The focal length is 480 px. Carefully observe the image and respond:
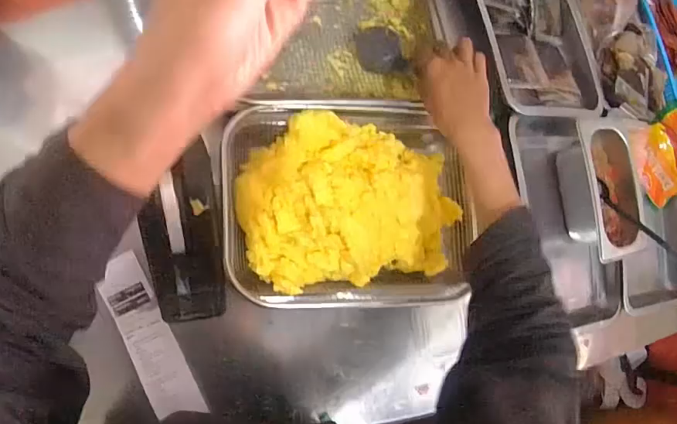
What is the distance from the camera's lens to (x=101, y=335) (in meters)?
0.54

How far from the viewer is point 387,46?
1.929 ft

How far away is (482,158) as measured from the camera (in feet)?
1.43

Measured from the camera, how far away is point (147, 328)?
483mm

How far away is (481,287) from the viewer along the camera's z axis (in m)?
0.40

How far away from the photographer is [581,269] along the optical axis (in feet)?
2.12

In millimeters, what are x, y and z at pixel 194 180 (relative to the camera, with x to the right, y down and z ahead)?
(-132, -30, 422)

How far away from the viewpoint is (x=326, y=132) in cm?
50.6

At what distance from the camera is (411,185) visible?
0.52 metres

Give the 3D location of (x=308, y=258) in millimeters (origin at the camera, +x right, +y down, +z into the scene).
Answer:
(-32, 49, 499)

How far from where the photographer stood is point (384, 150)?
1.748 ft
